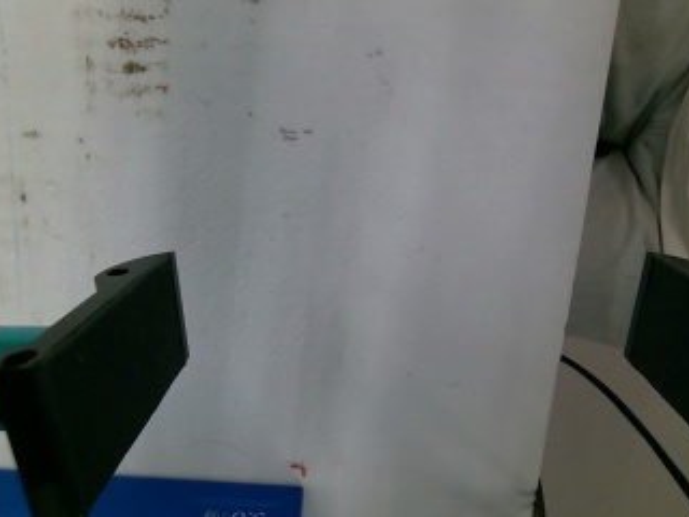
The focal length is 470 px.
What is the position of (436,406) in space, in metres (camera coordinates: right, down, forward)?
(0.053, 0.085, 0.268)

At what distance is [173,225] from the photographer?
0.246 meters

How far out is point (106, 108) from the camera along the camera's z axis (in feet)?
0.771

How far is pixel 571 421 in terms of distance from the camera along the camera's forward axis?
1.301 feet

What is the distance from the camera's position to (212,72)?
0.766 feet

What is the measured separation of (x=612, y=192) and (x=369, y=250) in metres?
0.260

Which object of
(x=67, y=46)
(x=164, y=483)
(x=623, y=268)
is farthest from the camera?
(x=623, y=268)

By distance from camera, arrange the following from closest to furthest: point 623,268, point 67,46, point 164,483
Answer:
point 67,46 → point 164,483 → point 623,268

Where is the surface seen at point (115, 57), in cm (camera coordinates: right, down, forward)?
(-11.1, -9.8, 23.1)

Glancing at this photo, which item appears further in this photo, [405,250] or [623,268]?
[623,268]

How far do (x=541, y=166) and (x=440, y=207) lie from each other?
59mm

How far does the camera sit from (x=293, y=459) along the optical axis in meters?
0.272

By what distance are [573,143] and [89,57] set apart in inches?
9.81

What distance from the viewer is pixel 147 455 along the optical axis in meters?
0.269

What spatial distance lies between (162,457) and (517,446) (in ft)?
0.680

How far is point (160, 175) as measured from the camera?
242 millimetres

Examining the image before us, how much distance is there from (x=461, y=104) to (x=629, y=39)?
0.718 feet

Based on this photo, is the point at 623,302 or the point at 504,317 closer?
the point at 504,317

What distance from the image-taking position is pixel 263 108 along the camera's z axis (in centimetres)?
23.7

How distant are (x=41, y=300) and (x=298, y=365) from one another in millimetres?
139

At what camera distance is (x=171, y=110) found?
0.236 m

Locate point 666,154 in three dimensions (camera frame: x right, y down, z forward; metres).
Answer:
(0.259, -0.084, 0.363)

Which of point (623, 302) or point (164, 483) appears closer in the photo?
point (164, 483)
